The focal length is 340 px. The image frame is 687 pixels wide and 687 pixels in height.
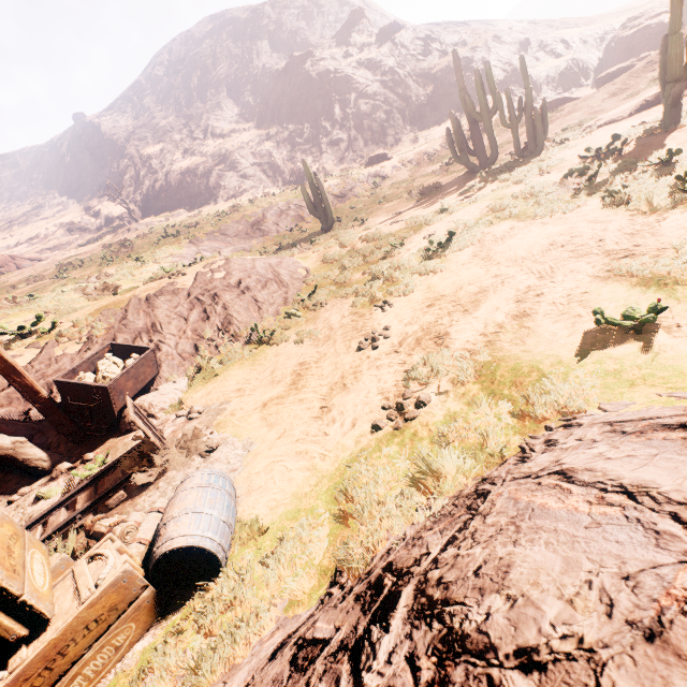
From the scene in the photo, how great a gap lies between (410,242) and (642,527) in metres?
11.7

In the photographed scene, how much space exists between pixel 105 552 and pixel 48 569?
1.84ft

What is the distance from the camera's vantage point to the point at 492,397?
156 inches

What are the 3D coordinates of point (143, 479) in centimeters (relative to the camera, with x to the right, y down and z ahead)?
(-268, 182, 460)

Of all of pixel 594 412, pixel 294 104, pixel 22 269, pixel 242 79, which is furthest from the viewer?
pixel 242 79

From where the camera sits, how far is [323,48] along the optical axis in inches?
2343

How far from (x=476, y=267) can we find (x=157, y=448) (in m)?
6.86

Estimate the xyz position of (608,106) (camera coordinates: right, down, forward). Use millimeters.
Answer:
(14263, -12758, 18516)

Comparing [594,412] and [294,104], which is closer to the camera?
[594,412]

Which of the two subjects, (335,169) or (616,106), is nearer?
(616,106)

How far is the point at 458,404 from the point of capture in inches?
162

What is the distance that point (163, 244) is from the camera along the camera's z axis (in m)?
23.7

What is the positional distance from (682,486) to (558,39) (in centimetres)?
6070

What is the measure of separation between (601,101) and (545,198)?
713 inches

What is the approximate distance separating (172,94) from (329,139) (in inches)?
1835

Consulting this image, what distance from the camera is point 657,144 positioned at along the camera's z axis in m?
9.68

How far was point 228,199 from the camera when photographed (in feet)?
151

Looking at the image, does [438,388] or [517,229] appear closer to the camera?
[438,388]

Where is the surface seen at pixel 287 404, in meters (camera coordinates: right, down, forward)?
(-0.95, 1.02, 5.76)

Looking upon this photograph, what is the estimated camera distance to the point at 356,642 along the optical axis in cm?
116

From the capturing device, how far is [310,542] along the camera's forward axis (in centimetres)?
300

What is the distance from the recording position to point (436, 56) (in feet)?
155

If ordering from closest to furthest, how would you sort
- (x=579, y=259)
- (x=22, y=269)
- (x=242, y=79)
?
(x=579, y=259) → (x=22, y=269) → (x=242, y=79)
